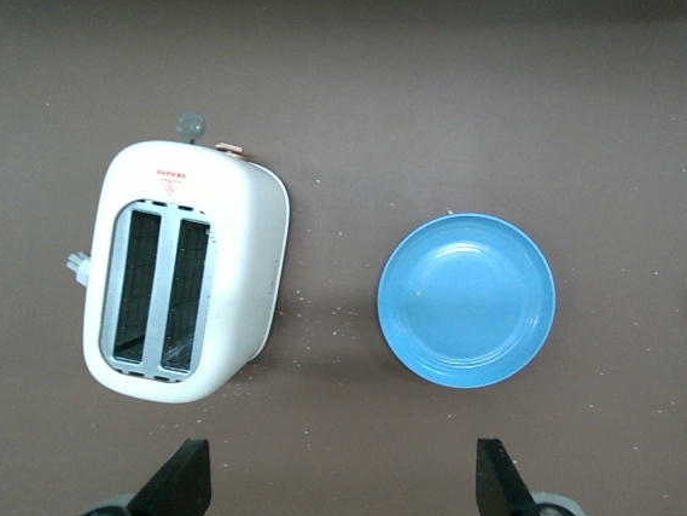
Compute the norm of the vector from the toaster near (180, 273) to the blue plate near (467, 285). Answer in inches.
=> Somewhere around 12.1 in.
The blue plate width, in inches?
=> Best guess: 7.8 in.
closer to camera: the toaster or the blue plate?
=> The toaster, I think.
